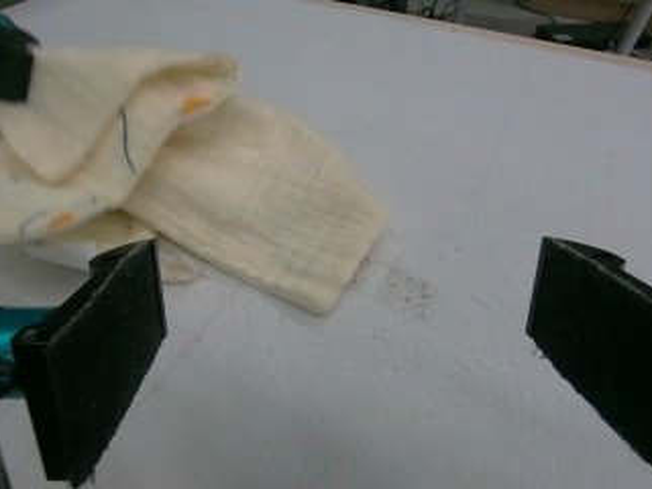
range to the spot at (x=518, y=298): 19.3 cm
range to the spot at (x=288, y=200): 21.1 cm
range to the spot at (x=1, y=125): 17.0 cm
range to the spot at (x=353, y=263): 20.1 cm
range to the spot at (x=477, y=184): 24.6 cm
range to the spot at (x=13, y=190): 16.7 cm
3D dist the spot at (x=1, y=125) to the spot at (x=477, y=184): 22.7 cm
depth to the spot at (x=646, y=225): 22.9 cm
